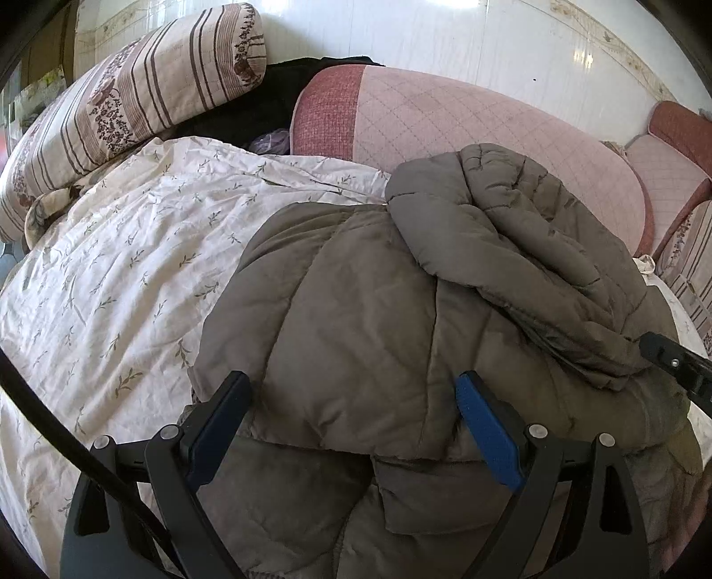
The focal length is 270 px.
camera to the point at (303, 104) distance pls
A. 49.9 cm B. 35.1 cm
B. 35.1 cm
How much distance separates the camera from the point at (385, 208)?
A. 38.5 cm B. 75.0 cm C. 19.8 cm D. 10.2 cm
C. 19.8 cm
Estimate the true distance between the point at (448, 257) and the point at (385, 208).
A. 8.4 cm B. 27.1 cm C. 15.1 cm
A. 8.4 cm
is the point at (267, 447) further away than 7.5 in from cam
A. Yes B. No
B. No
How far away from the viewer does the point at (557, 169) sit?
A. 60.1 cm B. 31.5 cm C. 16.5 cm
B. 31.5 cm
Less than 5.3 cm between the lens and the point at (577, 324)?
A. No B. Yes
A. No
